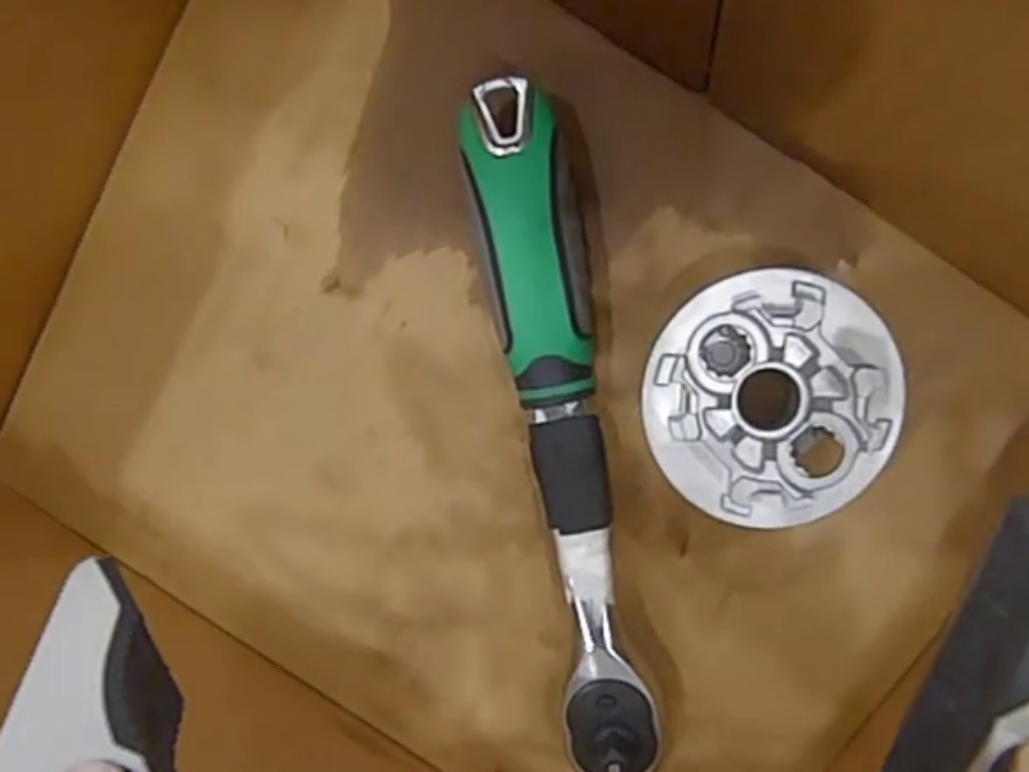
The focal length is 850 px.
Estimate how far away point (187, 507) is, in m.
0.273
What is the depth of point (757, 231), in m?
0.237
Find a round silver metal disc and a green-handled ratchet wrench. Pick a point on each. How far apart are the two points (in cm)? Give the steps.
Round silver metal disc: at (778, 382), depth ≈ 19.0 cm
Green-handled ratchet wrench: at (512, 138), depth ≈ 21.7 cm
Gap across the image ≈ 9.2 cm
Depth gap = 21.7 − 19.0 = 2.7 cm
Straight-line distance = √(gap across the image² + depth gap²) = √(9.2² + 2.7²) = 9.6 cm
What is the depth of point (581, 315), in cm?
23.1
